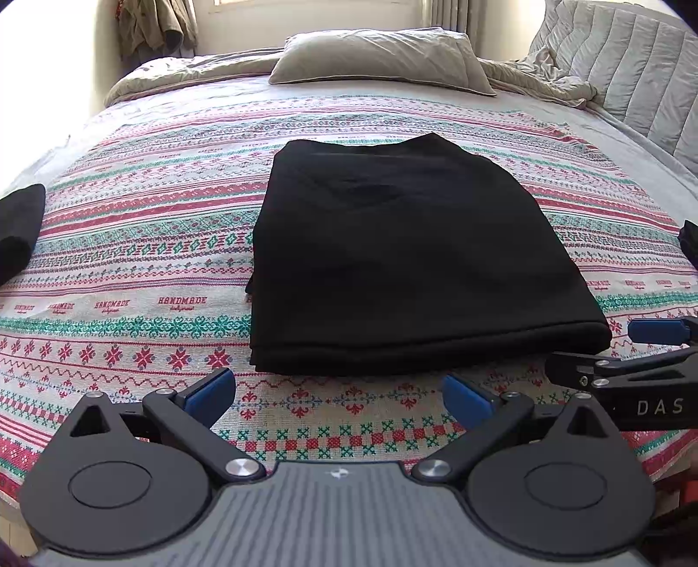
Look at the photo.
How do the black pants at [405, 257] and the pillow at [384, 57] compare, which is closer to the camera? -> the black pants
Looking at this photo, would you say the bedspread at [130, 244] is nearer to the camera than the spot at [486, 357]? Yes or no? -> no
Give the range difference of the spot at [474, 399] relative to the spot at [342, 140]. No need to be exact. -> about -32 cm
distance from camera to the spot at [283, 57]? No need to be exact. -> about 78 cm
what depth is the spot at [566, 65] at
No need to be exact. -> about 96 cm
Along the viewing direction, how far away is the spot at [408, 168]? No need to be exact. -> about 30 cm
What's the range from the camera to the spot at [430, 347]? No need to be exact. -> about 17 cm
